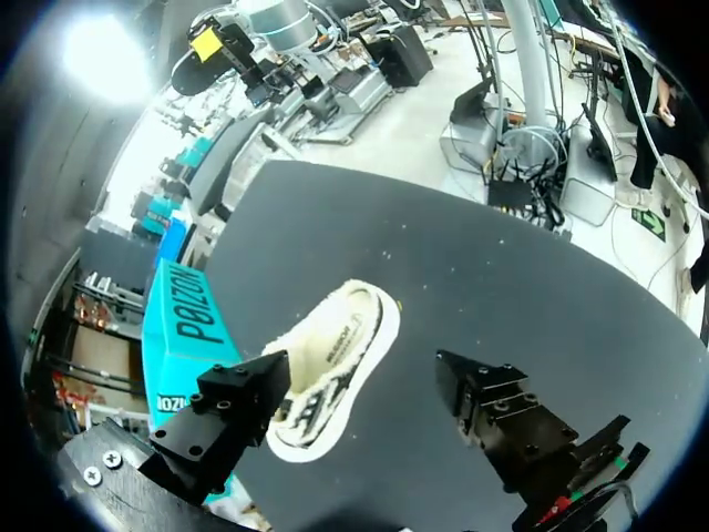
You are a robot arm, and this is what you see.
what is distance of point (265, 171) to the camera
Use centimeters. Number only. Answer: 60.6
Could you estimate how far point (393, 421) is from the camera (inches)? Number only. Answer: 8.6
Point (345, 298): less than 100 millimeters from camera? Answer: no
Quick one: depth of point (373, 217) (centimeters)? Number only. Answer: 32.6
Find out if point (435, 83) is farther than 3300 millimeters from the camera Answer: no
